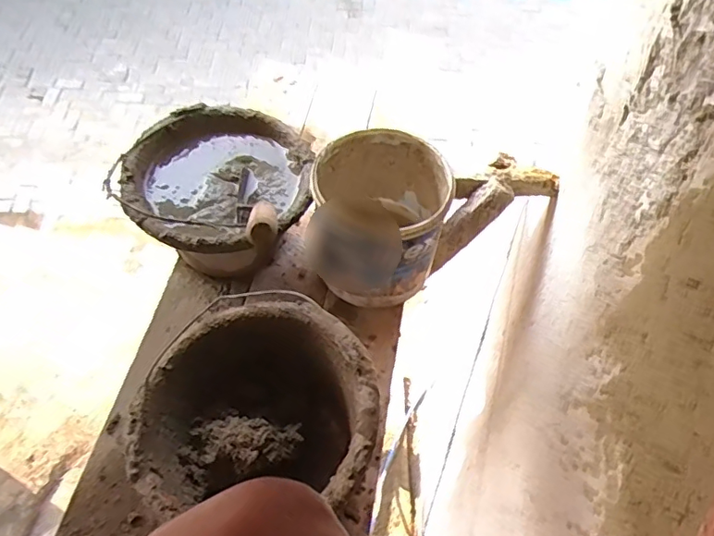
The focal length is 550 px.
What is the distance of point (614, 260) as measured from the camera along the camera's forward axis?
0.772 meters

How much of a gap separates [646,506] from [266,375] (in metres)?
0.454

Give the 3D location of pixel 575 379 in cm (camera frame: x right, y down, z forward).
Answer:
(34.1, 17.4, 85.5)

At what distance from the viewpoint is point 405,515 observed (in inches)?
94.95

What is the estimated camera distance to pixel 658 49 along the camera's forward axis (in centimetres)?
73.8

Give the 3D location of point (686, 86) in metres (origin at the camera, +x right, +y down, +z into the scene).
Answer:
(0.399, -0.220, 0.664)

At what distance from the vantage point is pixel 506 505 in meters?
1.152

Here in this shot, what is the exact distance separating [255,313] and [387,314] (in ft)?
0.777

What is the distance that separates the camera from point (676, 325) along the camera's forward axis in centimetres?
59.0

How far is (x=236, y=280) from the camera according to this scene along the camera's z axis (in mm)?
825

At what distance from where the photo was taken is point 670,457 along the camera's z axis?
576 millimetres

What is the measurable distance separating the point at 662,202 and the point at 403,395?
224.9cm

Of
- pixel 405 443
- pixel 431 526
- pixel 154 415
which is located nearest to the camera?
pixel 154 415

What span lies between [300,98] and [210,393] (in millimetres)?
664

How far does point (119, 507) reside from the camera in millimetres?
647

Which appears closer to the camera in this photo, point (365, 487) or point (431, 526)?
point (365, 487)

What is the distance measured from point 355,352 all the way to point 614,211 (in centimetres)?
47.0

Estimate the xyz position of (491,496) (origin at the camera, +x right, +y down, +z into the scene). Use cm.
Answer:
(31.4, 53.4, 128.0)

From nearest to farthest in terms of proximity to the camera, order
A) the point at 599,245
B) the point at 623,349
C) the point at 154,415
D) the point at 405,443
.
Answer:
the point at 154,415, the point at 623,349, the point at 599,245, the point at 405,443

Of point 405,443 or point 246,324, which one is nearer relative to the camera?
point 246,324

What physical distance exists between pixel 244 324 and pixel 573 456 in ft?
1.771

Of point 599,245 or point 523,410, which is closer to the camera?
point 599,245

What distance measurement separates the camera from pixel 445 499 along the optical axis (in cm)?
179.1
